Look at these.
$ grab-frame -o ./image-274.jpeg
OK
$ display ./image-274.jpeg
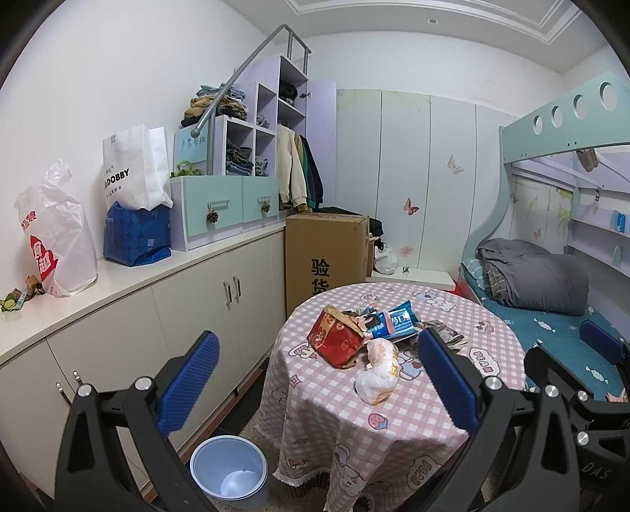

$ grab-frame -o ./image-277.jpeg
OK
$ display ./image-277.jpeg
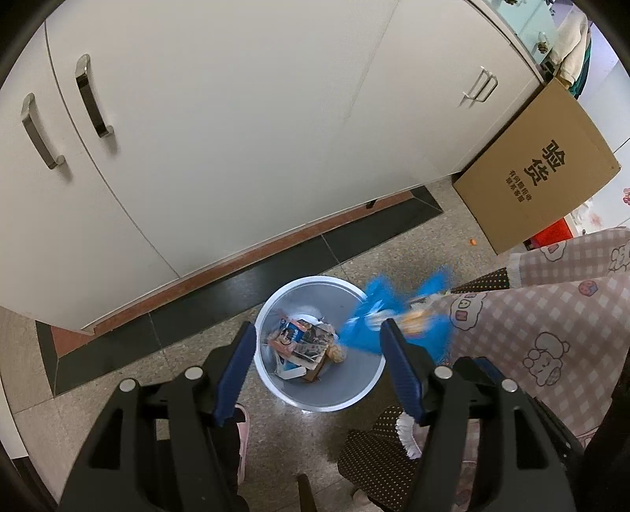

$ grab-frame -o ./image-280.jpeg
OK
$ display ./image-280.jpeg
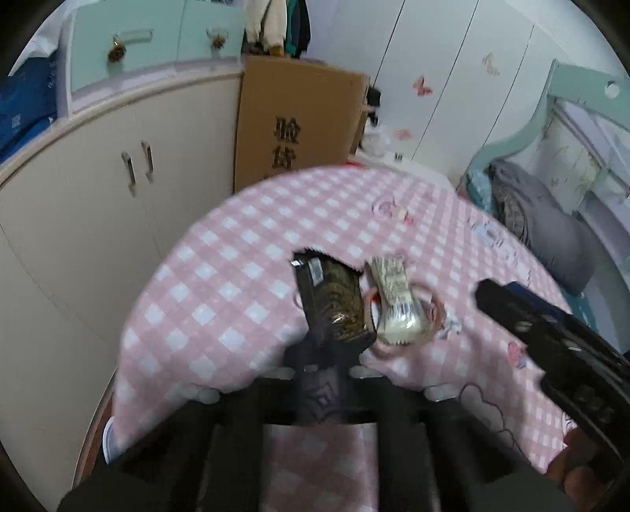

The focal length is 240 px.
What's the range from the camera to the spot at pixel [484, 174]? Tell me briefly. 122.4 cm or so.
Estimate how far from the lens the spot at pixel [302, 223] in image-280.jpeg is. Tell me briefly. Estimated at 21.5 cm.
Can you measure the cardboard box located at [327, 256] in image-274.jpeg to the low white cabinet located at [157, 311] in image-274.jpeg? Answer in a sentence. My estimate is 93.0 cm.
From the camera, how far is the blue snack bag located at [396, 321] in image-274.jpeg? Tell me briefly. Looks like 47.1 cm.
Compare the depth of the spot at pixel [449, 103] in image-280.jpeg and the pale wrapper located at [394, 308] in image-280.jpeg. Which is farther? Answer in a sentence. The spot at pixel [449, 103] in image-280.jpeg is the farther one.
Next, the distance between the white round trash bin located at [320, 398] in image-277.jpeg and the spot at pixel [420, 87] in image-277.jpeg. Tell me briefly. approx 62.9 cm
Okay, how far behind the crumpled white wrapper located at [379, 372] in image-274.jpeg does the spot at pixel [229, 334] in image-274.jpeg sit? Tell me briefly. About 67.1 cm.
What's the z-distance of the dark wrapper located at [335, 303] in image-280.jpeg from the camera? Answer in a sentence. It's roughly 14.4 cm from the lens.
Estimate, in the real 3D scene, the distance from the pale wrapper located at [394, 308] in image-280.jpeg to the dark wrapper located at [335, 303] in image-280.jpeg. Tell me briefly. ~4.1 cm
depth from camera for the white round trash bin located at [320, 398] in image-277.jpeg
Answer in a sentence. It's about 41.8 cm away.
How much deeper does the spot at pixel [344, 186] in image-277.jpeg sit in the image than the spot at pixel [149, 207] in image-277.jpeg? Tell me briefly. Just about 30.7 cm.
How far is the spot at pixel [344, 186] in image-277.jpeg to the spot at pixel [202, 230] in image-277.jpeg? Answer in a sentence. They're about 36.9 cm apart.
